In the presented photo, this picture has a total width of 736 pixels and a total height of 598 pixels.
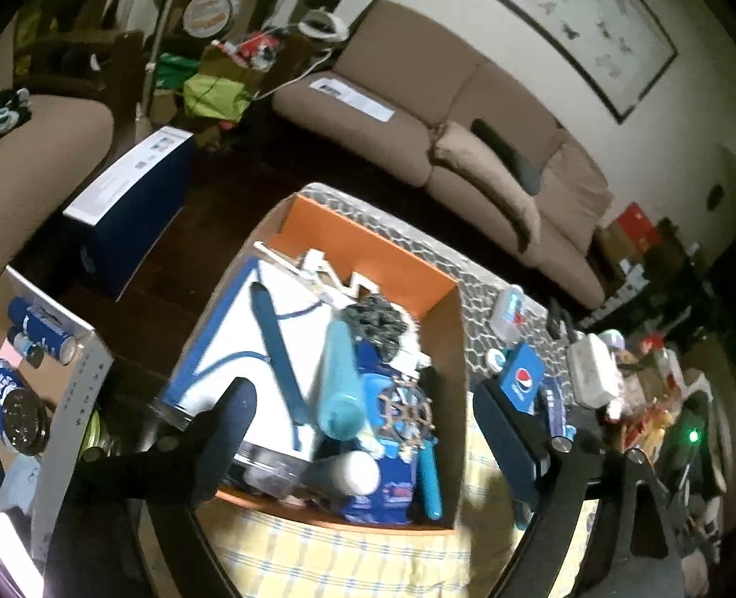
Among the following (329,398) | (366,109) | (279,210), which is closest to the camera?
(329,398)

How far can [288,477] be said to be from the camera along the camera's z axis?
16.9 centimetres

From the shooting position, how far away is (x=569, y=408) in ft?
1.79

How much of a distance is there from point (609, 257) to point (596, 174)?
516 millimetres

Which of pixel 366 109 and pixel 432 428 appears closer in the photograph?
pixel 432 428

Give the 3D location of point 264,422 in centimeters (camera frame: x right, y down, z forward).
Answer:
(-6.3, 7.5, 16.5)

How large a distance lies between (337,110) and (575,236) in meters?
1.48

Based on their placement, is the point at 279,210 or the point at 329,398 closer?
the point at 329,398

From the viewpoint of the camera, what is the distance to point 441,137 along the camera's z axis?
974 mm

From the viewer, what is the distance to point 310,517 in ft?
0.52

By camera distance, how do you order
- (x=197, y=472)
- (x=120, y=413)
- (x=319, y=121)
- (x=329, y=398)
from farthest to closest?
(x=319, y=121) > (x=120, y=413) > (x=329, y=398) > (x=197, y=472)

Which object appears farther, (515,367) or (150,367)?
(150,367)

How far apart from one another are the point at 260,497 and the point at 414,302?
0.31 m

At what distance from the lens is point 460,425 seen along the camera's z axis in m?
0.27

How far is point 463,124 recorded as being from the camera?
4.195 feet

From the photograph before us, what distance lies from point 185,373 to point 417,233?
1.701ft

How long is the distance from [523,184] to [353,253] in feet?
3.09

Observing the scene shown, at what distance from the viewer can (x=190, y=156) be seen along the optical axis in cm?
68.2

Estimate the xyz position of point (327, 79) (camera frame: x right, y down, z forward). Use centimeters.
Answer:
(-15.6, -87.5, 95.8)

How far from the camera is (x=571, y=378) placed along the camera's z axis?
0.62 meters

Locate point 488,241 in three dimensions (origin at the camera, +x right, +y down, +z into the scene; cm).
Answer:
(48.0, -22.8, 111.9)

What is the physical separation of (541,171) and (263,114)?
1453 mm

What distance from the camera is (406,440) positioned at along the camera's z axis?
0.799 feet
